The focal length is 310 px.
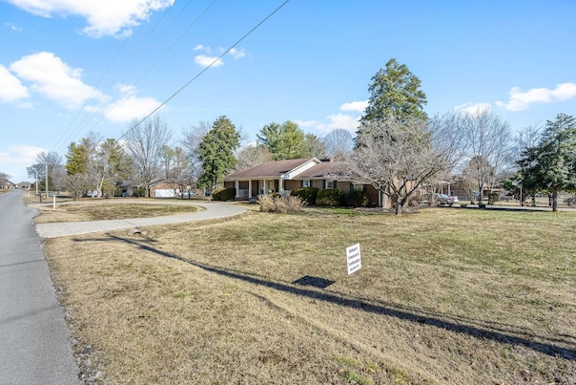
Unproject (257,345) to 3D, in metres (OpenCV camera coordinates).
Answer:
(-0.32, 1.61, 3.28)

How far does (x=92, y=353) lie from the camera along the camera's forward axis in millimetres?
3089

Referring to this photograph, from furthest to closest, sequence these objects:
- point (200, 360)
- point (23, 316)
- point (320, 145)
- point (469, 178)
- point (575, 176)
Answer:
point (320, 145) → point (469, 178) → point (575, 176) → point (23, 316) → point (200, 360)

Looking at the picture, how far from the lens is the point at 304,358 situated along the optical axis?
119 inches

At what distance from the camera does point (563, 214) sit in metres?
18.3

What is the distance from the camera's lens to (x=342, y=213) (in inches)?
734

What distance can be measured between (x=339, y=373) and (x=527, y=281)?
505 cm

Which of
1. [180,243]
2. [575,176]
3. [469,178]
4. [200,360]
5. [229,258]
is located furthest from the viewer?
[469,178]

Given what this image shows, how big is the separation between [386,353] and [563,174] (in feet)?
72.7

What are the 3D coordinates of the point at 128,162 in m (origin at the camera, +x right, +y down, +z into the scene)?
(-28.02, -5.18, 54.13)

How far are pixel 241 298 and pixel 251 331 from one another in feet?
3.80

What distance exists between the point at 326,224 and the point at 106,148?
175 ft

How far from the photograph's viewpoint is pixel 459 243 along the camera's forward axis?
9488mm

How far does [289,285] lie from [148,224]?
34.3 feet

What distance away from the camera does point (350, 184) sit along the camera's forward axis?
25734 mm

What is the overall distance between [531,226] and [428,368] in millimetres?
12950

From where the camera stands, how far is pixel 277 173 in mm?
29464

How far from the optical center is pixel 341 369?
2.88 metres

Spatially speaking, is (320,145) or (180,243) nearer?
(180,243)

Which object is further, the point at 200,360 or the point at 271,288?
the point at 271,288

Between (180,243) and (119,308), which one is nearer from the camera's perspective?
(119,308)

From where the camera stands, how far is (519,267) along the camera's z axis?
22.3 feet

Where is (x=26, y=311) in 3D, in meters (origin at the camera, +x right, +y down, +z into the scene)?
(-3.54, 1.61, 4.16)
